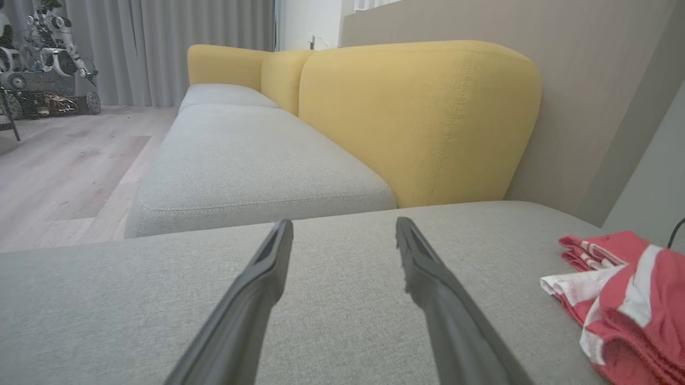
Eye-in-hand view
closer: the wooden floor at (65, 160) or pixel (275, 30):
the wooden floor at (65, 160)
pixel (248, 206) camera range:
483 millimeters
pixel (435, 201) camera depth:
627 millimeters
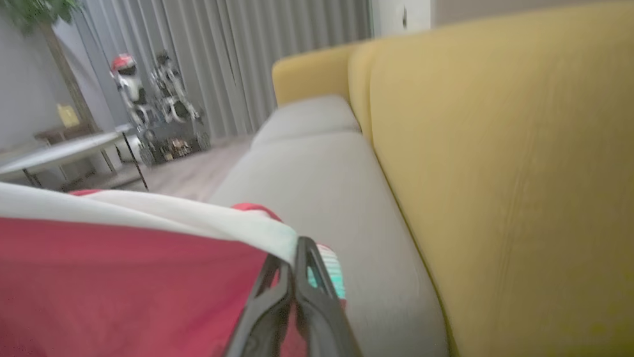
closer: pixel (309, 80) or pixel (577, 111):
pixel (577, 111)
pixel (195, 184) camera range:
2228 millimeters
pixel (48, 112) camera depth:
2679 millimeters
